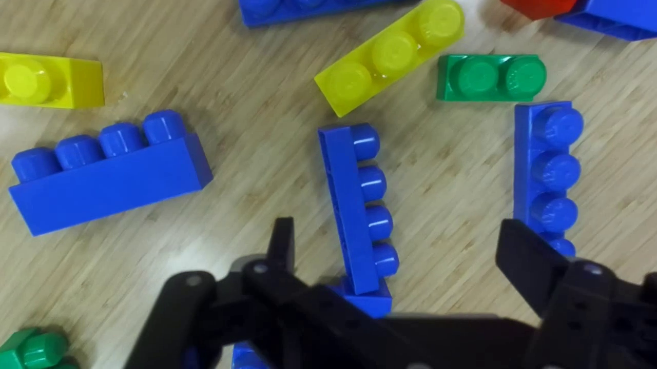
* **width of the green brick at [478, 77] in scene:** 3.0 centimeters
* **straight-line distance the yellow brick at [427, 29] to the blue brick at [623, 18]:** 12.9 centimeters
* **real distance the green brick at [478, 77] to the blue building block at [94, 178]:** 25.6 centimeters
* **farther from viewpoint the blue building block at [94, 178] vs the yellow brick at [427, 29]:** the blue building block
